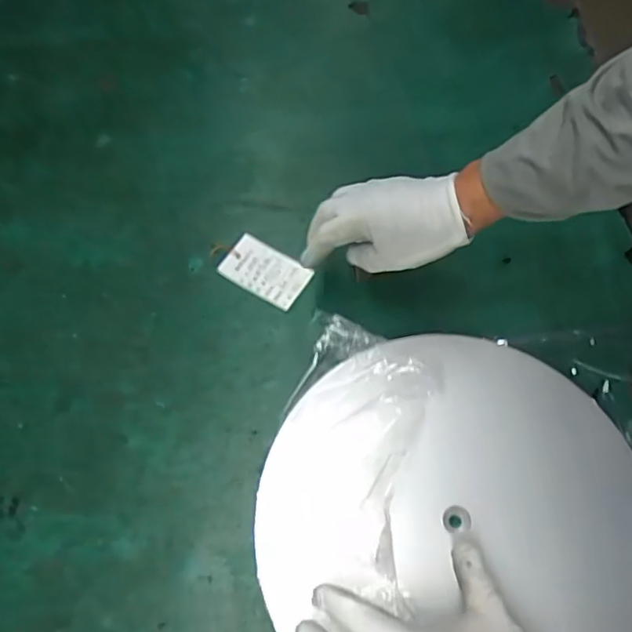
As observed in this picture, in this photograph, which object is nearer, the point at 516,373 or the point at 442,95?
the point at 516,373

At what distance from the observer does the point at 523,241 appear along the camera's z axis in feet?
1.97

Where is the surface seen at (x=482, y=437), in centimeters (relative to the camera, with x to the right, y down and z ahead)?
(15.6, 11.3, 52.8)

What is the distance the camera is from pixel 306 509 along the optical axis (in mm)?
483

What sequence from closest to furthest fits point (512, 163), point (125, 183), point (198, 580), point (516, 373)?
point (512, 163) < point (198, 580) < point (516, 373) < point (125, 183)

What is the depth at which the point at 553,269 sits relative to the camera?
591 mm

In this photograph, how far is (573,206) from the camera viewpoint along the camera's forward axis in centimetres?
42.1

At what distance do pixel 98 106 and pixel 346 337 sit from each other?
0.41m

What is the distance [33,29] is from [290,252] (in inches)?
17.75

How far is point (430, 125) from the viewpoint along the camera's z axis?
0.68 m

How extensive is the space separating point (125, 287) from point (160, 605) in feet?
0.97

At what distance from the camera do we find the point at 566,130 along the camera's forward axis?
0.39m

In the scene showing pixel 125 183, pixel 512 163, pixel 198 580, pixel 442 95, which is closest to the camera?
pixel 512 163

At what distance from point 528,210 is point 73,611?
474 mm

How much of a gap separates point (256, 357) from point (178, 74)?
376mm

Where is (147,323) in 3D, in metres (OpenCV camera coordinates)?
(-0.167, 0.007, 0.558)

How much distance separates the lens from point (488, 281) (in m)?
0.58

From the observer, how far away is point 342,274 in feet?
1.89

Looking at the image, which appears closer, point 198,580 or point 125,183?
point 198,580

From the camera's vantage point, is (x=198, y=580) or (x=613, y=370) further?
(x=613, y=370)

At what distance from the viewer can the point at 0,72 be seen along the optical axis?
2.131 feet

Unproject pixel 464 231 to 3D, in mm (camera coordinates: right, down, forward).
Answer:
(120, -68, 455)

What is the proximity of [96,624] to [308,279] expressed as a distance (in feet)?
1.15
